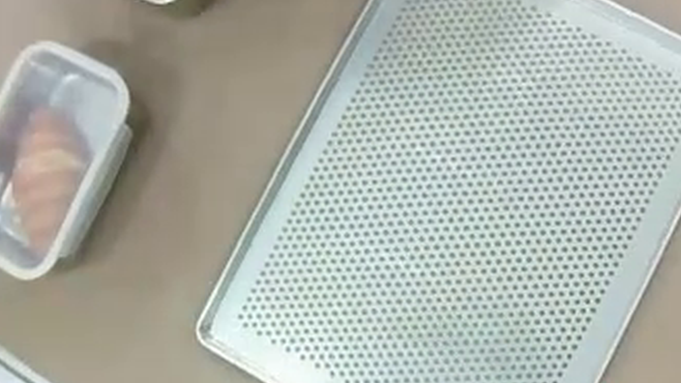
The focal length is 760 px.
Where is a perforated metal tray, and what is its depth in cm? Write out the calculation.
Position in the image: (448, 253)
Edge pixels: (302, 124), (639, 298)
Size in pixels = √((639 − 302)² + (298 − 124)²) = 379 px
Real size ≈ 30.8 cm
Depth = focal length × real size / size in pixels = 760 × 30.8 / 379 = 61.8 cm
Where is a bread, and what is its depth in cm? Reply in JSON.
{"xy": [52, 150], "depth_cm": 61.6}
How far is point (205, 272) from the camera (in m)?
0.624
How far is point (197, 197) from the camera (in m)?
0.629
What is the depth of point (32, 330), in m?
0.641
